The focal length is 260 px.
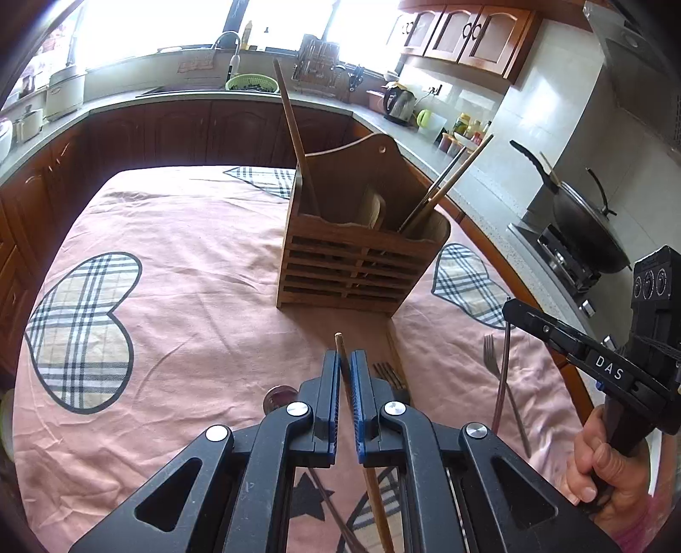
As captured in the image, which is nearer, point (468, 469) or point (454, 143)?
point (468, 469)

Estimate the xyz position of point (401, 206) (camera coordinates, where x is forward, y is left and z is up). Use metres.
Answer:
(0.258, -0.059, 0.087)

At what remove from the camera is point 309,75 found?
118.2 centimetres

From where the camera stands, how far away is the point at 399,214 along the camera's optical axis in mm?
262

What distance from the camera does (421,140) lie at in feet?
3.69

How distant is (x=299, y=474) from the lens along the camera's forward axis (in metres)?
0.17

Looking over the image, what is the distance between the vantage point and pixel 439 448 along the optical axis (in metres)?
0.06

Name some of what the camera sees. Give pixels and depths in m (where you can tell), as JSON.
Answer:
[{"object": "slatted wooden utensil holder", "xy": [362, 260], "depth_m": 0.233}, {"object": "wok", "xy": [583, 221]}, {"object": "wooden chopstick", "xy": [341, 345]}]

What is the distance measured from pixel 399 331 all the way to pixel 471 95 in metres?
1.55

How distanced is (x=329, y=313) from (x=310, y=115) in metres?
1.22

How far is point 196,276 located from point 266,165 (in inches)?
47.30

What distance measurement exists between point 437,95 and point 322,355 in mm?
1851

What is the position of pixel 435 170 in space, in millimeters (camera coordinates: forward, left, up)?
(725, -285, 374)

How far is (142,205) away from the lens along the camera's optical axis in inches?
12.31

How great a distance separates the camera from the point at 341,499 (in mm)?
164

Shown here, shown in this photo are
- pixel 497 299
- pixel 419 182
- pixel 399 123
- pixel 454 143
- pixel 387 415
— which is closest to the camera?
pixel 387 415

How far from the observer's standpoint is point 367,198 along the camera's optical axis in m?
0.24

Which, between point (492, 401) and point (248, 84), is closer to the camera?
point (492, 401)
